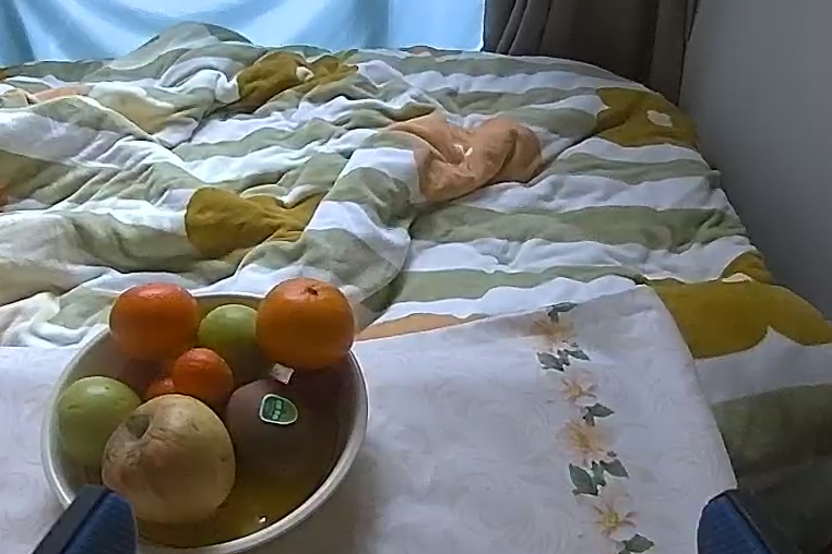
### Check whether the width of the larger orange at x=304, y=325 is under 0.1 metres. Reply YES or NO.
YES.

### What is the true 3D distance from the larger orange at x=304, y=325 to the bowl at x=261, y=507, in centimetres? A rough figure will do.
Around 11 centimetres.

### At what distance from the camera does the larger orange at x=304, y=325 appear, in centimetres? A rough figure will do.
Around 38 centimetres.

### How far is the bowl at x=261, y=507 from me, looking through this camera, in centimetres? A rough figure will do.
Around 36 centimetres.

